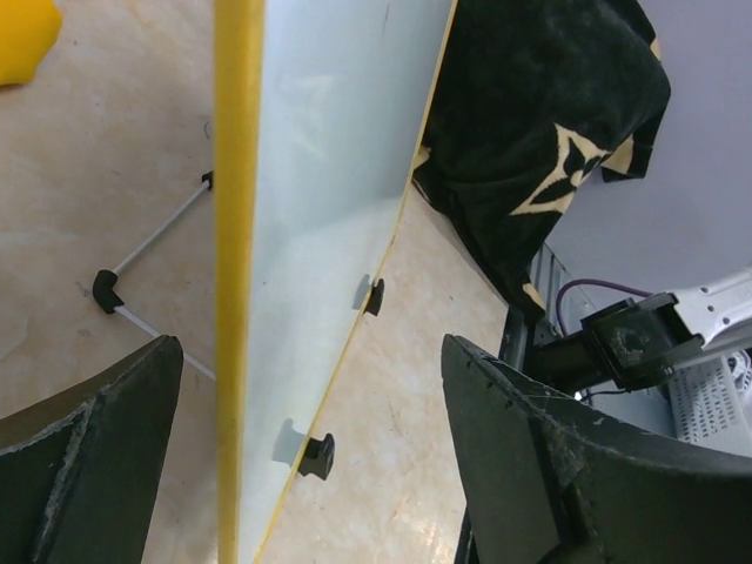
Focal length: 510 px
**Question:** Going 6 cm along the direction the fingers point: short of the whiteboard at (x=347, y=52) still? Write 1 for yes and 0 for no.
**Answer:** 0

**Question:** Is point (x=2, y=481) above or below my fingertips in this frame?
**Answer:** In the frame, point (x=2, y=481) is below the fingertips.

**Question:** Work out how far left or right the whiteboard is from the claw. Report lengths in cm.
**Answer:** Just about 0.9 cm to the right.

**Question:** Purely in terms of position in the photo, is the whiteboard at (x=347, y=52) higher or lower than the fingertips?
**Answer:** In the photo, the whiteboard at (x=347, y=52) appears higher than the fingertips.

